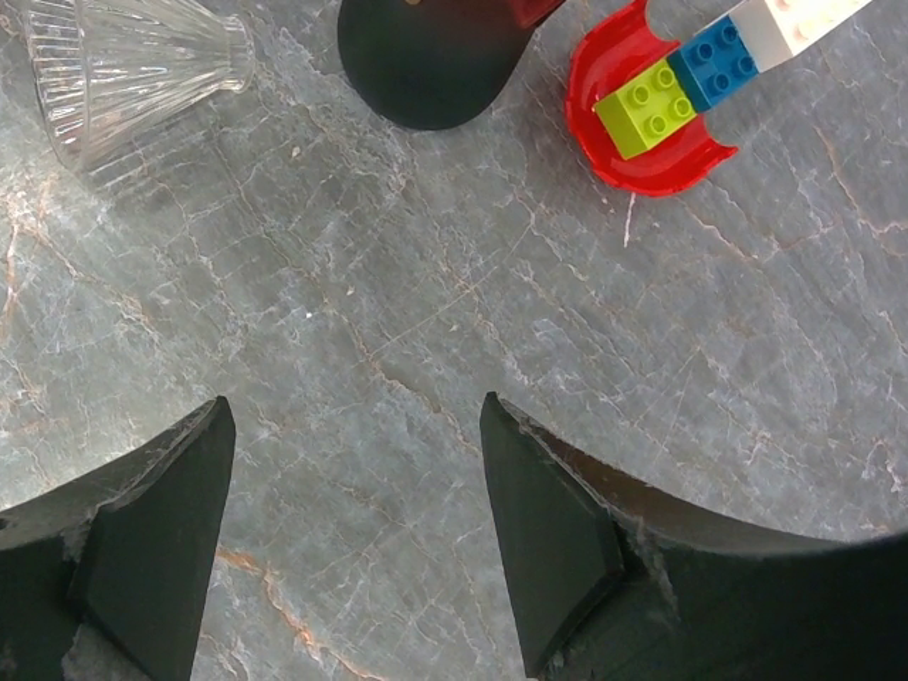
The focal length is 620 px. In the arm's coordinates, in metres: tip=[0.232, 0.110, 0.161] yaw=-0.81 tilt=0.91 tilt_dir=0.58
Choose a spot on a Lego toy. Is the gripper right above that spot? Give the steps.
Lego toy: pixel (710, 63)
Spot straight below the gripper: (289, 377)
Offset right in the image ≈ 0.189 m
Offset up in the image ≈ 0.147 m
Image right, in the arm's axes = (cos(yaw), sin(yaw)) = (cos(-0.81), sin(-0.81)) = (0.689, -0.724)
Image up, in the arm's axes = (-sin(yaw), cos(yaw)) = (0.724, 0.689)
Move = offset right * image right + offset up * image up = 0.189 * (0.689, -0.724) + 0.147 * (0.724, 0.689) = (0.237, -0.036) m
New position = tip + move = (0.232, 0.110) + (0.237, -0.036) = (0.469, 0.074) m
Length of the move = sqrt(0.237^2 + (-0.036)^2) = 0.240 m
Lined up (within 0.02 m)? 0.240 >= 0.02, so no
